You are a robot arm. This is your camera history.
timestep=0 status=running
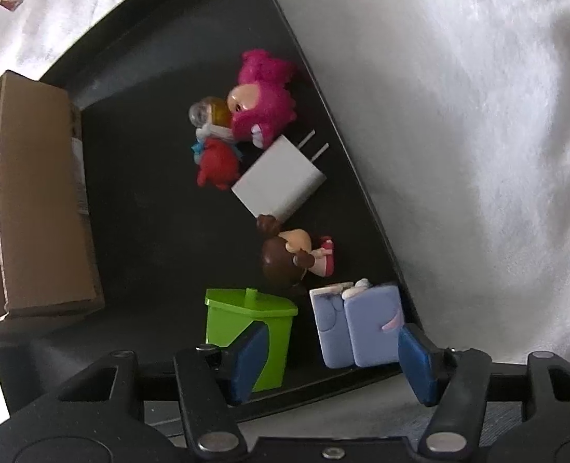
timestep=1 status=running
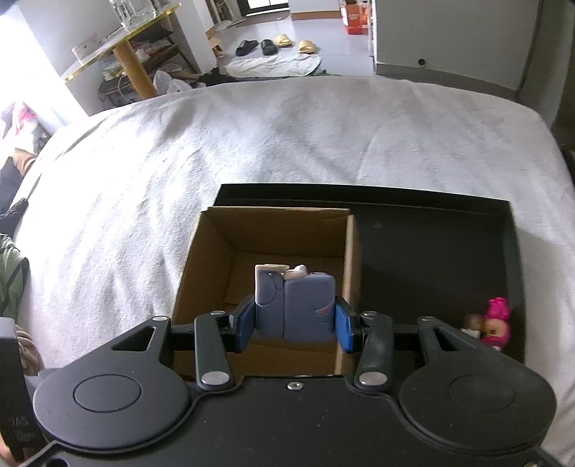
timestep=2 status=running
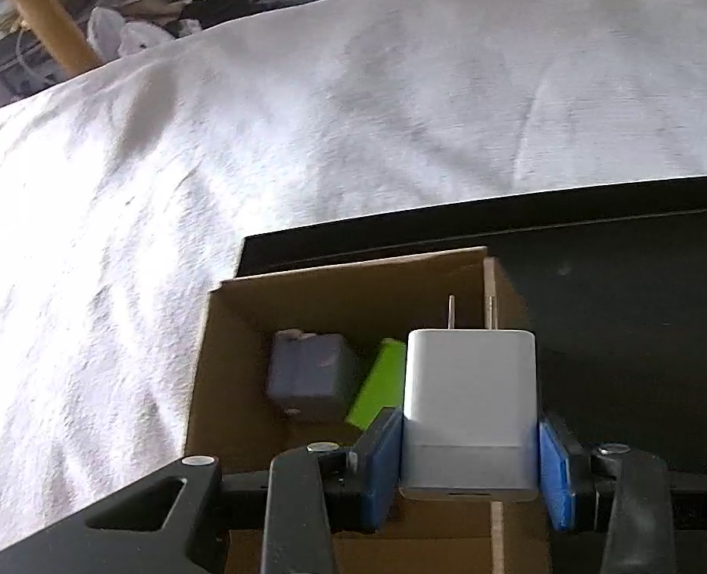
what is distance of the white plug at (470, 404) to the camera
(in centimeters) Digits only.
12.2
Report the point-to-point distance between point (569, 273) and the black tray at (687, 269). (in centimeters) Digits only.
7.2
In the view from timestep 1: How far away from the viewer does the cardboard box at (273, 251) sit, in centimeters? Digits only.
29.8
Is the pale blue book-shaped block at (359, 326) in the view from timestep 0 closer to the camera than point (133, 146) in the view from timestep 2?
Yes
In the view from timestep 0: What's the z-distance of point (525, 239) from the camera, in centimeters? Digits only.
17.4
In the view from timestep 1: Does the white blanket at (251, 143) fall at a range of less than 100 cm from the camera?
Yes
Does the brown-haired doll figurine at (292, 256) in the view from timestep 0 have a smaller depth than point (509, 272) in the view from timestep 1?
Yes
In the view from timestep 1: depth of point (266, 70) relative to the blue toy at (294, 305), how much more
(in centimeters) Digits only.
127.4
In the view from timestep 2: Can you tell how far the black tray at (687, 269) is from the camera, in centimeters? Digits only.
29.7
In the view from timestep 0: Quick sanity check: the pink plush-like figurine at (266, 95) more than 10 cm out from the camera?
Yes
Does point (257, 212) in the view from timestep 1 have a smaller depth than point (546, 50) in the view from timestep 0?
No
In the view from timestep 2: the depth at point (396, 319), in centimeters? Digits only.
30.2
